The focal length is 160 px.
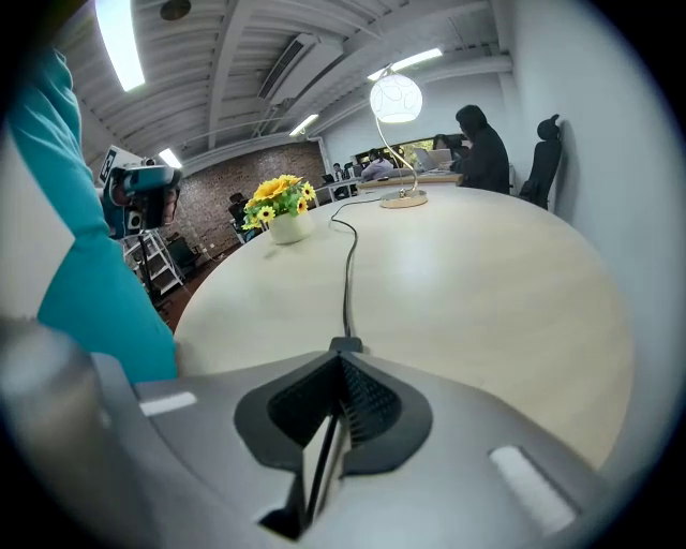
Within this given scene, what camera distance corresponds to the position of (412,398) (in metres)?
0.05

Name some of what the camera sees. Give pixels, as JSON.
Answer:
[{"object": "inline switch", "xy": [346, 344]}]

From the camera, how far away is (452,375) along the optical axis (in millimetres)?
93

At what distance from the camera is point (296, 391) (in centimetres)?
6.7

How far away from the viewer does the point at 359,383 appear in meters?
0.08

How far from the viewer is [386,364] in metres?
0.09

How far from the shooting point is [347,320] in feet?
0.56
